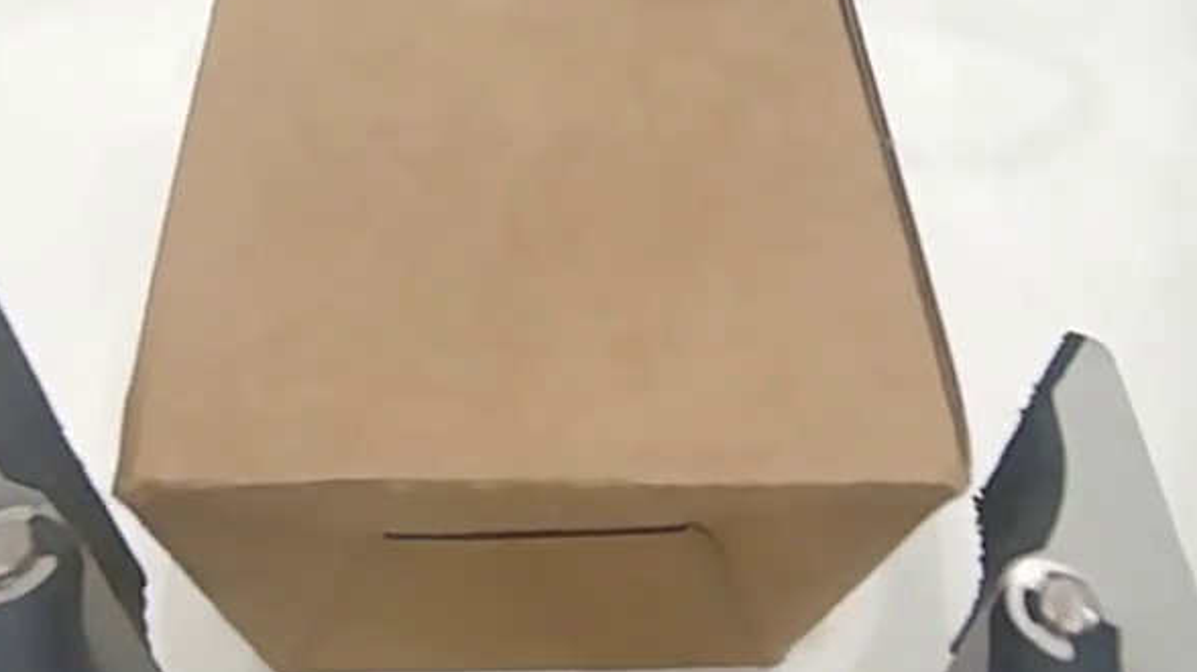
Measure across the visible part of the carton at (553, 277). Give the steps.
Real span ≈ 7.8 cm
Edge pixels: (152, 284), (927, 272)
Span in the image = √((927 - 152)² + (284 - 272)²) = 775 px
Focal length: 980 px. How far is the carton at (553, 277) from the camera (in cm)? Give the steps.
Depth = focal length · real span / span in the image = 980 · 7.8 / 775 = 9.9 cm
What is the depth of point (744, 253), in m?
0.098
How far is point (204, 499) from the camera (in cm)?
9.0
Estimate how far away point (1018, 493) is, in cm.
10.1
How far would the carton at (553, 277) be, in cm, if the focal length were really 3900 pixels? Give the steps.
Depth = focal length · real span / span in the image = 3900 · 7.8 / 775 = 39.3 cm
